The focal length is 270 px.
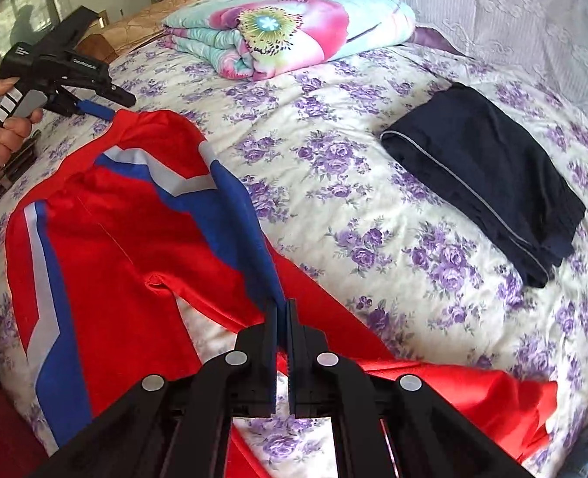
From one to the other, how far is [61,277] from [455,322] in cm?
36.6

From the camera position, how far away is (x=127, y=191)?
0.234 meters

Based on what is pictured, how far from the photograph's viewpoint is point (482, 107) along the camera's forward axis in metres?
0.277

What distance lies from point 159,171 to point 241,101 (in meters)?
0.152

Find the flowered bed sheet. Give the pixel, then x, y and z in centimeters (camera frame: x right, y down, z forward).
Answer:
[366,212], at (6.7, -2.4, 24.3)

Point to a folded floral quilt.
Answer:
[288,30]

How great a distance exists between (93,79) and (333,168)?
273 mm

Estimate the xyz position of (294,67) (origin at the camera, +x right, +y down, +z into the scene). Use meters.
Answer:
(0.003, -0.256, 0.341)

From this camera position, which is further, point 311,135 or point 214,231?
point 311,135

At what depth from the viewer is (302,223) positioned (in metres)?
0.235

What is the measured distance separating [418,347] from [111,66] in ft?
2.495

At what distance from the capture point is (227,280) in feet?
0.624

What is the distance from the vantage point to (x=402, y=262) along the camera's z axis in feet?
0.706

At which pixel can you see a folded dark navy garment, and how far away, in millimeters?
[483, 177], 235 millimeters

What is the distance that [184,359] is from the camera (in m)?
0.168

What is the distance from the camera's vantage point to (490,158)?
9.79 inches

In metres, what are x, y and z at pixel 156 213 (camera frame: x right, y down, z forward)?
(-0.127, -0.023, 0.224)

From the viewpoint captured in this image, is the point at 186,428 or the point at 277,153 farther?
the point at 277,153

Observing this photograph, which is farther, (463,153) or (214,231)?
(463,153)

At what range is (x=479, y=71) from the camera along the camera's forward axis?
1.107 feet
